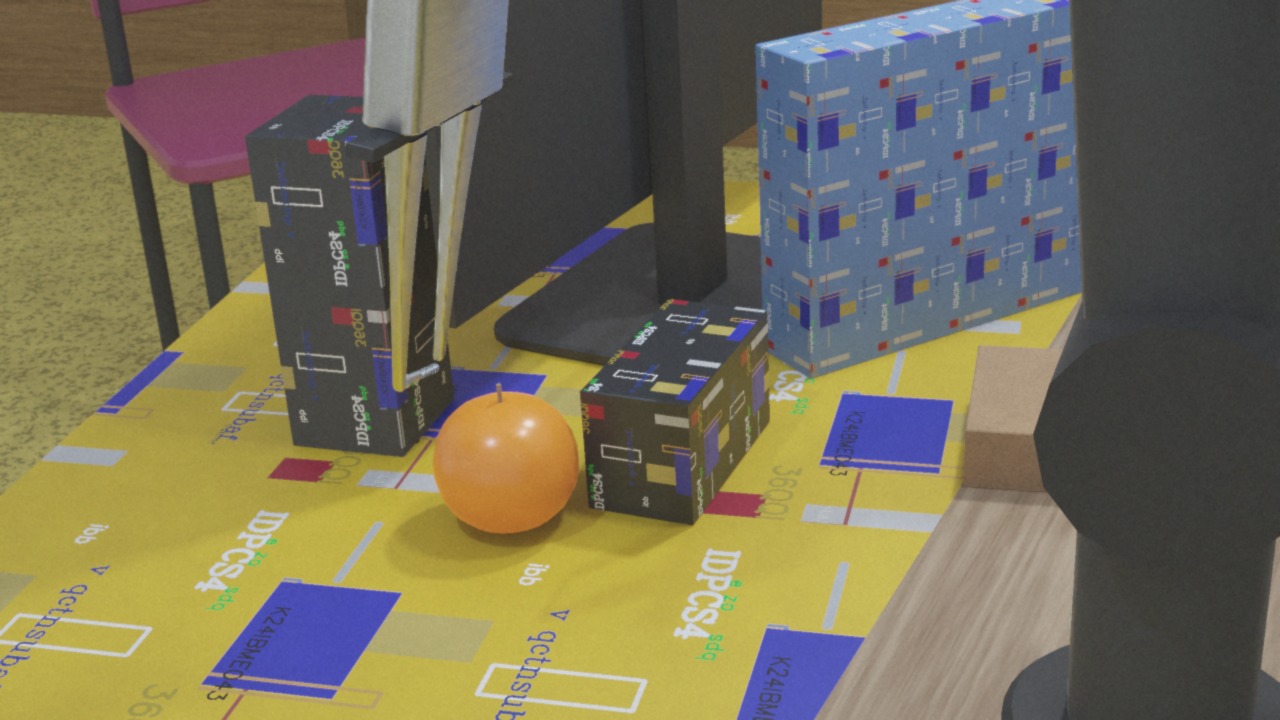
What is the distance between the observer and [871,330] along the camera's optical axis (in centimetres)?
110.4

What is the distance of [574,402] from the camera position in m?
1.082

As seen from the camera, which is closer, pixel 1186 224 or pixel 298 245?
pixel 1186 224

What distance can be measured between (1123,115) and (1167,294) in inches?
2.53

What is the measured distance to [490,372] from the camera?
1.127 m

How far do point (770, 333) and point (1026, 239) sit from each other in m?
0.181

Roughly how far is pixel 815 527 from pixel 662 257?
29.4 cm

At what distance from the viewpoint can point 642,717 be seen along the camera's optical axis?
2.602 ft

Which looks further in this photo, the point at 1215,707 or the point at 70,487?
the point at 70,487

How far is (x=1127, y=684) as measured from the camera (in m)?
0.675

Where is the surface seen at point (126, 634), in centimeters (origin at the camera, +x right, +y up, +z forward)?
(-25.5, -13.6, 87.6)

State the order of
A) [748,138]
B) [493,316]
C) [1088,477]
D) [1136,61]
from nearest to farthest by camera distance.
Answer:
[1136,61] < [1088,477] < [493,316] < [748,138]

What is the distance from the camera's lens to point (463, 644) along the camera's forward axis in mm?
853

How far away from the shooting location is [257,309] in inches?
48.83

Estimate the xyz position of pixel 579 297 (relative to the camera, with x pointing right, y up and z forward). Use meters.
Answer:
(-0.041, 0.043, 1.203)

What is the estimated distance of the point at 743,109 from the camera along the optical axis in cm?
125.7

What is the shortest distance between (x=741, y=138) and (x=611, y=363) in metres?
2.511

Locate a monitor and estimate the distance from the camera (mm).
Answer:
(601,153), 1089 mm
